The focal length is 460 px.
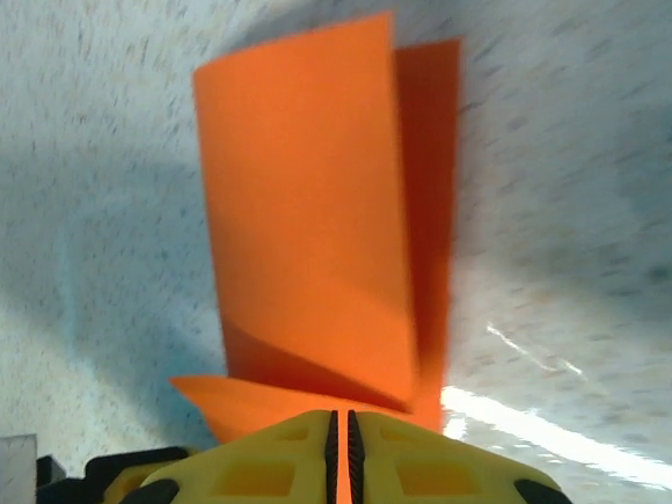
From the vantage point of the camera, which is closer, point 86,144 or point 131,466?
point 131,466

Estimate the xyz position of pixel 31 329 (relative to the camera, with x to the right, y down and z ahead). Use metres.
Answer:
(-0.220, 0.056, 0.324)

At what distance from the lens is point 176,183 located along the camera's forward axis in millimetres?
199

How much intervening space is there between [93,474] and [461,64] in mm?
192

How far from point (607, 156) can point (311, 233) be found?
0.278ft

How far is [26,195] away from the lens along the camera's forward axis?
29.2cm

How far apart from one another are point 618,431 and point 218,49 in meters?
0.178

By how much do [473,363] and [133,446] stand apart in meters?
0.221

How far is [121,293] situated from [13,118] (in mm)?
145

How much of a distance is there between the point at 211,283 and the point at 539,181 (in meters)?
0.137

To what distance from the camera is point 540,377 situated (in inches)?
4.76

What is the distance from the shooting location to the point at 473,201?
0.409 feet

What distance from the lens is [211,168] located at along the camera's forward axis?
0.170 m

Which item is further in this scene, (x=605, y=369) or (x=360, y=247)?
(x=360, y=247)

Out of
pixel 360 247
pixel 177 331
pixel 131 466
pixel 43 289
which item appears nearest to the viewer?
pixel 360 247

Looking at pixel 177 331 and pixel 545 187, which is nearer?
pixel 545 187

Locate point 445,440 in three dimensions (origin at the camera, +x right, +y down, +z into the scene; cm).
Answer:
(1.8, 3.1, 7.3)

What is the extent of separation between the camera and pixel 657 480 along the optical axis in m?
0.108

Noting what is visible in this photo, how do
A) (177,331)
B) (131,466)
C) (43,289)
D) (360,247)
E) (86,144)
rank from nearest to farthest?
(360,247) → (131,466) → (177,331) → (86,144) → (43,289)

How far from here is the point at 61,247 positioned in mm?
275

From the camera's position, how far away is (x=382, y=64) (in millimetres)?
116

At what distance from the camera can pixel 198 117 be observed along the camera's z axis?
0.545 ft

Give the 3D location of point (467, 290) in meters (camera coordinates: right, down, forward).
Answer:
(0.038, 0.011, 0.129)
